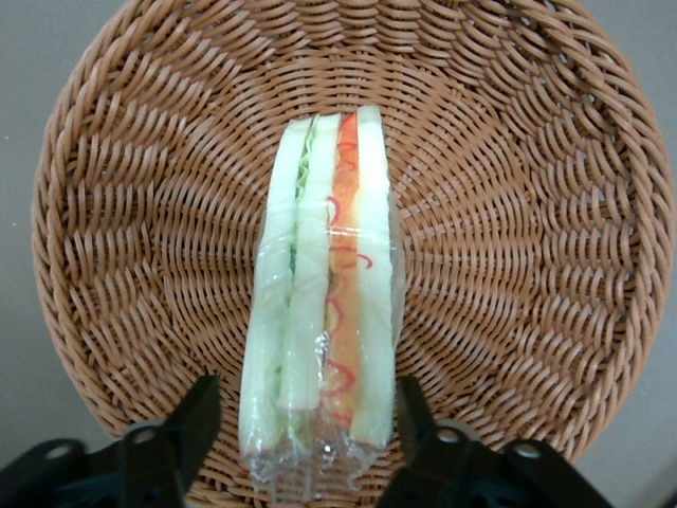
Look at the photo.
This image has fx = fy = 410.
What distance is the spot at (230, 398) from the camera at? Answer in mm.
Roughly 244 mm from the viewpoint.
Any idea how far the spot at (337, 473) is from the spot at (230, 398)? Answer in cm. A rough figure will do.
That's roughly 13 cm.
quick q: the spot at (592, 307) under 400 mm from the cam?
Yes.
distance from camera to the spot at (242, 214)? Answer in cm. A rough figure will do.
It's 23 cm away.
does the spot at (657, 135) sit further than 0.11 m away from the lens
Yes.
